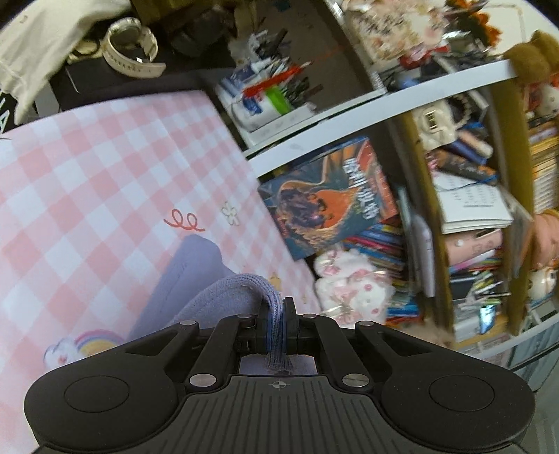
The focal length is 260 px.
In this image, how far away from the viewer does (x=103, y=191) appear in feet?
0.628

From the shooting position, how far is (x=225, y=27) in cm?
27.7

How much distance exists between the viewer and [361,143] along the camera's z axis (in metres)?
0.444

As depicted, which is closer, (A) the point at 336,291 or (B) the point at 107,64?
(B) the point at 107,64

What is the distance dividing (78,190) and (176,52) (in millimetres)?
248

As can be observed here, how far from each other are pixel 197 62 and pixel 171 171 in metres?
0.192

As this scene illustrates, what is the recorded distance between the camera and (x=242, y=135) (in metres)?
0.522

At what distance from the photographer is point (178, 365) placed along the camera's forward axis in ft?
0.231

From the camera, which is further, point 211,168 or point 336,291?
point 336,291

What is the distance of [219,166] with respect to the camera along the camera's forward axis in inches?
15.36

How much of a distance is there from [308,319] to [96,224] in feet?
0.608

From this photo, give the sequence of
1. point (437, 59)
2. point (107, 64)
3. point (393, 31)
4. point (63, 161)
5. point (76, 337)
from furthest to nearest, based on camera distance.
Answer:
point (437, 59) → point (393, 31) → point (107, 64) → point (63, 161) → point (76, 337)

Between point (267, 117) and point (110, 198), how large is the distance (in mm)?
393

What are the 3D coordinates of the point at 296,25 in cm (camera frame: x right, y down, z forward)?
(4.2, -59.2, 53.5)

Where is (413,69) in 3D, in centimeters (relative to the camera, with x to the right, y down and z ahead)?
(30.8, -39.9, 45.1)

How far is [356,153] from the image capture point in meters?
0.452

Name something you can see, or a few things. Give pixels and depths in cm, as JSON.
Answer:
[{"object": "tablecloth", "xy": [87, 182], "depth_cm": 17.7}]

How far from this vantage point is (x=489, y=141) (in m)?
0.442
